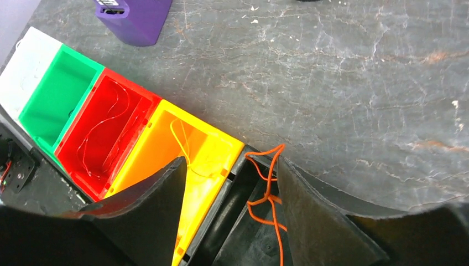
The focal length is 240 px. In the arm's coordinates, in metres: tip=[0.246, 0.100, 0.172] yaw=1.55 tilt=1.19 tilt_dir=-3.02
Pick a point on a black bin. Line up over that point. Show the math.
Black bin: pixel (243, 221)
Going straight down, the gripper lands at: (275, 180)
Gap right in the picture ≈ -0.042 m
Gap up in the picture ≈ -0.049 m
Picture right, in the arm's axes = (cos(yaw), sin(yaw)) = (cos(1.55), sin(1.55)) = (0.021, 1.000)
Picture up, in the arm's axes = (-sin(yaw), cos(yaw)) = (-1.000, 0.021)
Move = gap right × picture right + gap up × picture up = -0.042 × (0.021, 1.000) + (-0.049) × (-1.000, 0.021) = (0.048, -0.043) m
New position = tip + move = (0.246, 0.100) + (0.048, -0.043) = (0.294, 0.057) m
Distance to move = √(0.048² + (-0.043)²) = 0.064 m
Lined up before the move (within 0.02 m)? 0.064 ≥ 0.02, so no
